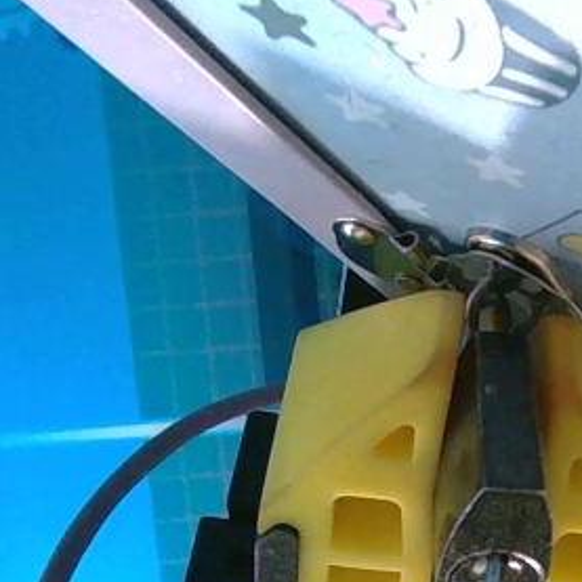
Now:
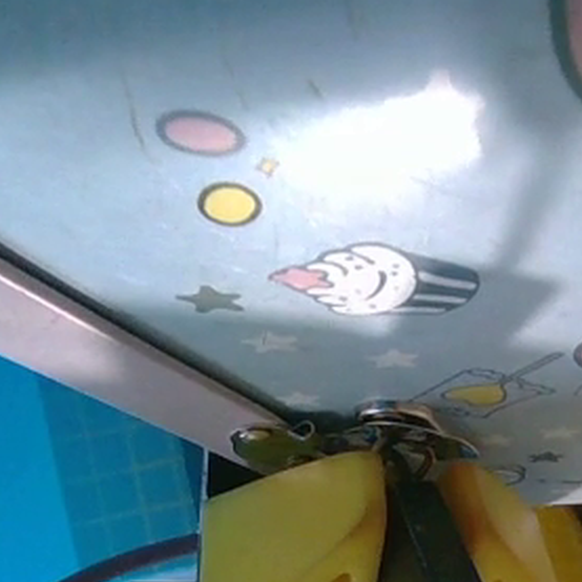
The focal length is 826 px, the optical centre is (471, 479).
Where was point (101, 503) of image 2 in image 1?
[167, 335]
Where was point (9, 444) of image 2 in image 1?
[79, 260]
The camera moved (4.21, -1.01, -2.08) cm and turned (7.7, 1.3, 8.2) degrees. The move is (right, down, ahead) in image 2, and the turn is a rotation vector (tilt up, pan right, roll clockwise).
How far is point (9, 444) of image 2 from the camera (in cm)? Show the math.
Same point in image 1: (79, 260)
Lens distortion: small
Corrected for the turn = (79, 260) rotated by (-7.7, -1.3, -8.2) degrees = (45, 431)
Shift in x = 45 - 9 = 36 px
Pixels from centre = 45 - 471 = -426 px
Depth = (focal length * move right - pixels from centre * move ahead) / shift = (826 * 4.21 - (-426) * (-2.08)) / 36 = (3477.46 - 886.08) / 36 = 2591.38 / 36 = 72.0 cm
